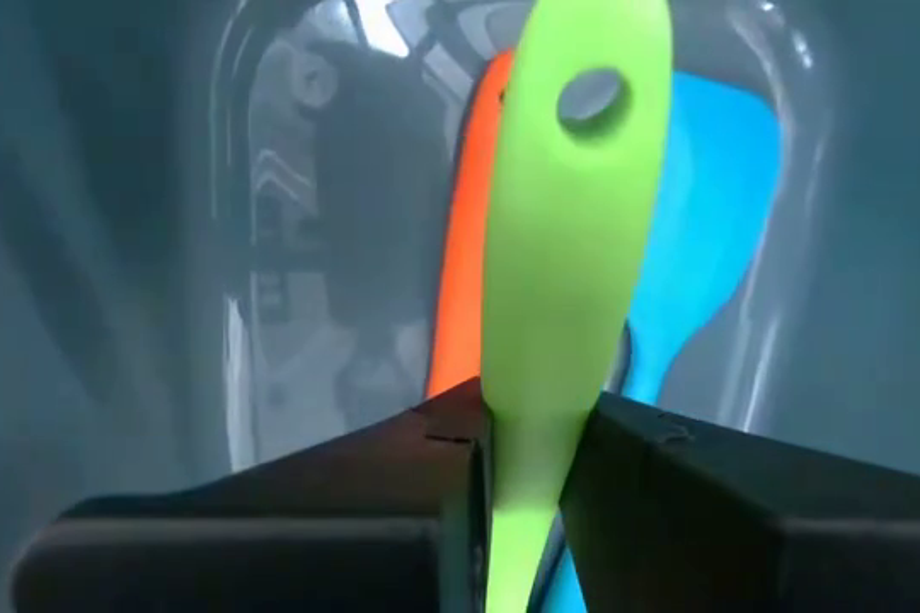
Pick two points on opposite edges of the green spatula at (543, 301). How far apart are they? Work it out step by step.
Physical size ≈ 1.8 cm
Endpoints: (485, 292), (626, 314)
Size in pixels = √((626 − 485)² + (314 − 292)²) = 143 px
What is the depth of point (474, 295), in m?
0.130
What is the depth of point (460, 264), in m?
0.129
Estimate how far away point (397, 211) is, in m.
0.132
